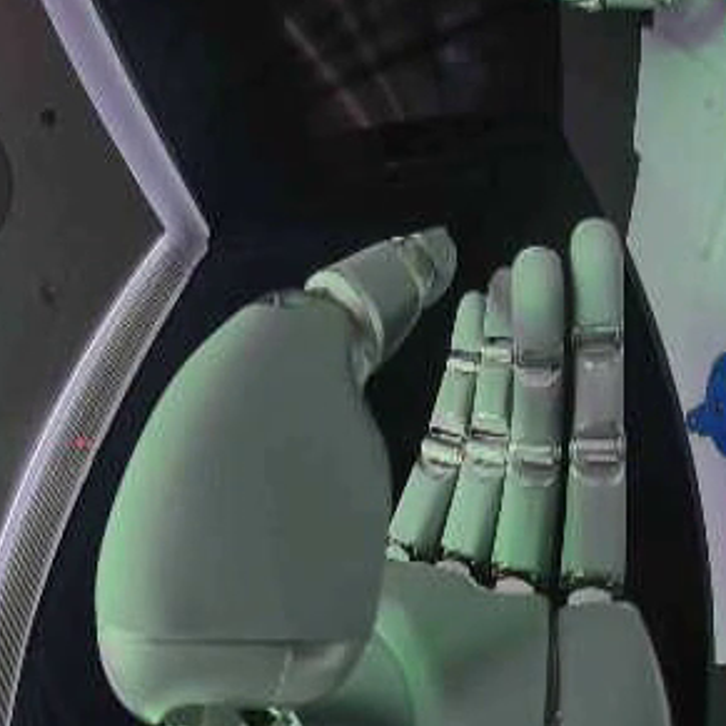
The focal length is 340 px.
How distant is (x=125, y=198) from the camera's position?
3.994ft

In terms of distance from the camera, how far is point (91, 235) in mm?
1101

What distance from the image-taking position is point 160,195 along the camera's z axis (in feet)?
4.473

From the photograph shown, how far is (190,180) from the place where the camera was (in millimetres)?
1521

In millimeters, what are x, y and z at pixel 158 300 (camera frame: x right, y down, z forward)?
(-956, -232, 1390)

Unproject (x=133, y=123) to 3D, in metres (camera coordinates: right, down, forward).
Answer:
(-1.066, -0.883, 1.189)

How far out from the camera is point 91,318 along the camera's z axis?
1.127 metres

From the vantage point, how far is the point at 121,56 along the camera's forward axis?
3.502ft

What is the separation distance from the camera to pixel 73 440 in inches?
41.57

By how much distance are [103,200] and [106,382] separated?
0.628 m

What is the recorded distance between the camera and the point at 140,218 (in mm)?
1290

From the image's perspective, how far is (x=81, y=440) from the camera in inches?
42.65

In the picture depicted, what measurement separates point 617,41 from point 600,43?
0.208 ft

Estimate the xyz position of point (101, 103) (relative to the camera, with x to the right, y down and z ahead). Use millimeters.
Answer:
(-1155, -908, 1039)

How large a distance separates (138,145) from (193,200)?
36.8 cm
